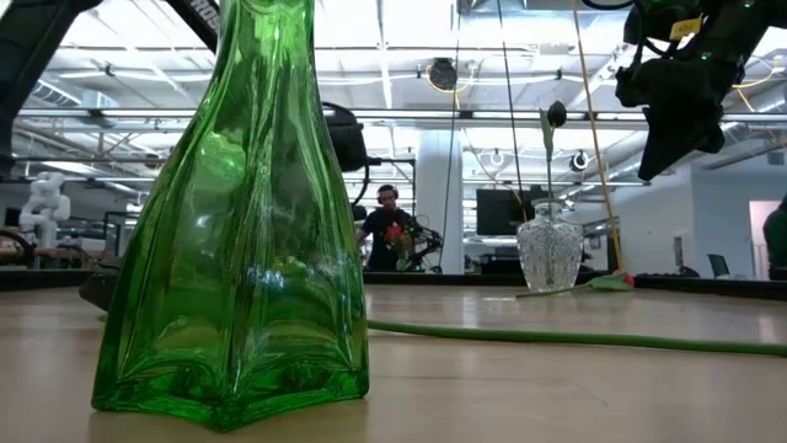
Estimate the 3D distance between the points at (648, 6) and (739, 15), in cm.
8.6
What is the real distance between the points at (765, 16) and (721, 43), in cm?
4.7
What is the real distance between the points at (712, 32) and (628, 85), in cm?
8.8
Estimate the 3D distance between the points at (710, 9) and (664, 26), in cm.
5.5
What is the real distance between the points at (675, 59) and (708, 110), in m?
0.07
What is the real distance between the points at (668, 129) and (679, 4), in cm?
13.7
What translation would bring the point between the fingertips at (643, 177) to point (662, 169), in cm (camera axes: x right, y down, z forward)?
1.5, -0.9, -1.0
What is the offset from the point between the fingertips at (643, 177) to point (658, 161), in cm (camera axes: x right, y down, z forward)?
0.6, -1.6, -1.7
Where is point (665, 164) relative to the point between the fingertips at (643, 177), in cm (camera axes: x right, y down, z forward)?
1.6, -1.4, -1.5
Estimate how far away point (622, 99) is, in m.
0.51
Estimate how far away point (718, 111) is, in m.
0.44
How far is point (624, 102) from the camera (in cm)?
51.9
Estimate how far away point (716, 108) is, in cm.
43.6
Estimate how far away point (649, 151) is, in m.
0.46
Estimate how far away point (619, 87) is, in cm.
49.1
